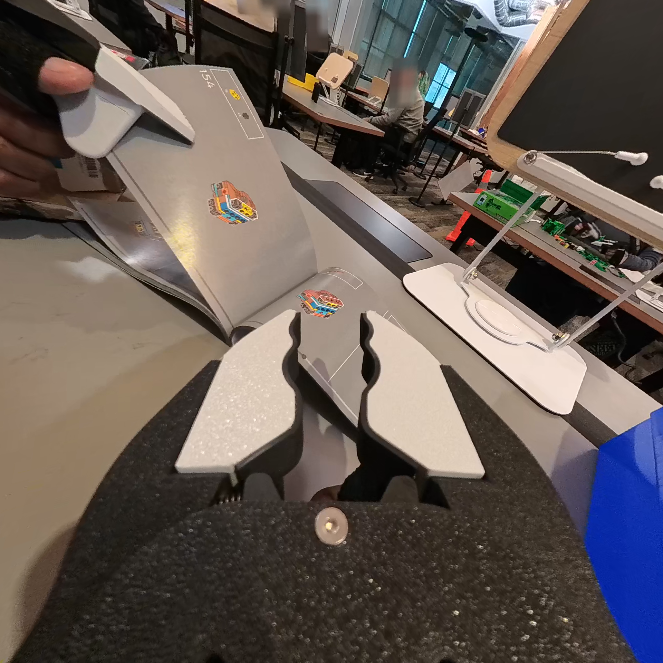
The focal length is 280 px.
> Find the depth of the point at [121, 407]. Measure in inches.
Estimated at 6.1 inches.
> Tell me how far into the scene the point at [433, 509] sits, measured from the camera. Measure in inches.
Around 2.1 inches.
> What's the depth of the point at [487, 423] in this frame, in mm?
Close to 75 millimeters.
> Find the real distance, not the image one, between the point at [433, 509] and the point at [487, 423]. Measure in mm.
It comes to 33 millimeters.
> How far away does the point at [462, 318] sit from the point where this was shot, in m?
0.337 meters from the camera.
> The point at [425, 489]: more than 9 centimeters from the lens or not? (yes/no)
No
